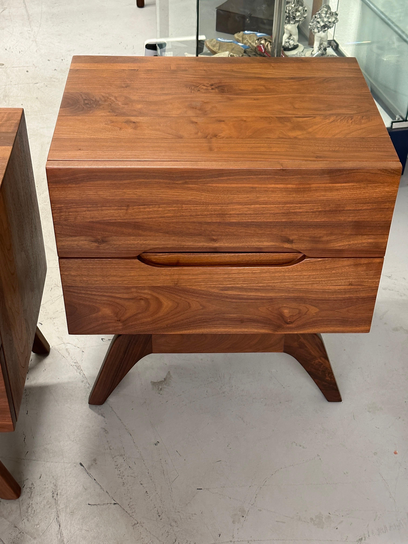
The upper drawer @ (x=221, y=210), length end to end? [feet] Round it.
Around 2 ft
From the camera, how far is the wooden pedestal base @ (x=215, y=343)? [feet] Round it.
Around 6 ft
